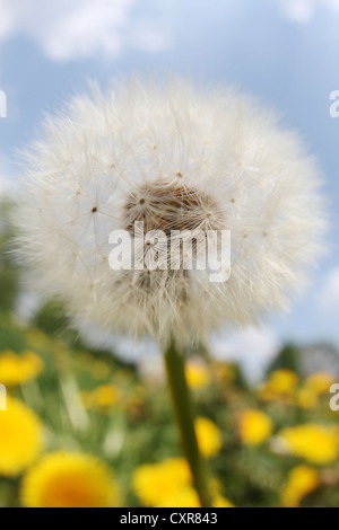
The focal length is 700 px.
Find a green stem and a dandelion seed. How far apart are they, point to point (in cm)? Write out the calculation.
Green stem: pixel (187, 421), depth ~ 10.9 cm
Dandelion seed: pixel (168, 202), depth ~ 10.9 cm
Gap across the image ~ 3.4 cm
Depth gap = 10.9 - 10.9 = 0.0 cm
Distance = sqrt(gap across the image**2 + depth gap**2) = sqrt(3.4**2 + 0.0**2) = 3.4 cm
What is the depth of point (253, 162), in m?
0.117
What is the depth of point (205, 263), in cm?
11.0
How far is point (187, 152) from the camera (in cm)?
11.3
